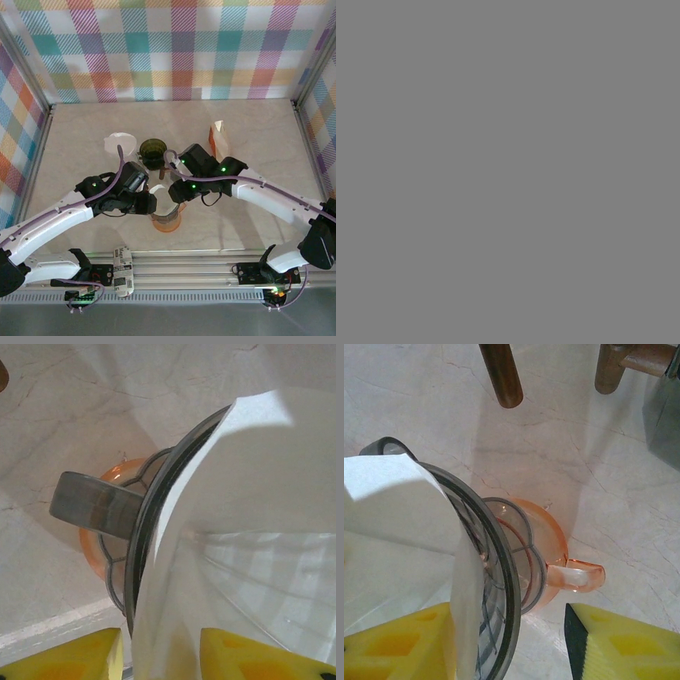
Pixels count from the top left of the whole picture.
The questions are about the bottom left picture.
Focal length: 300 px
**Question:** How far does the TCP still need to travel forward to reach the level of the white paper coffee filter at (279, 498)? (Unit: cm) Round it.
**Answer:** 4 cm.

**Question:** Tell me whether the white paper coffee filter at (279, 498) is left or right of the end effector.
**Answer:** Right.

